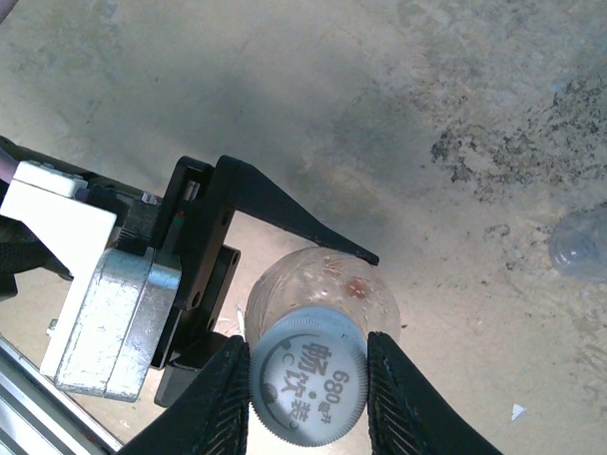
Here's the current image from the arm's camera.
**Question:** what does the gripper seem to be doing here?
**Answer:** picking up a bottle

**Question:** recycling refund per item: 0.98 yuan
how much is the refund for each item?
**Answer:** the refund is 0.98 yuan per item.

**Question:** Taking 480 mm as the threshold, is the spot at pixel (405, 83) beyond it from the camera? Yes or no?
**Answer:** No.

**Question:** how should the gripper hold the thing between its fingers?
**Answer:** grip it firmly enough that it won't slip, but don't squeeze so hard that the clear plastic gets crushed.

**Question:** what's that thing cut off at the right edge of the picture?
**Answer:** it's a clear, rounded object that looks like part of a plastic bottle.

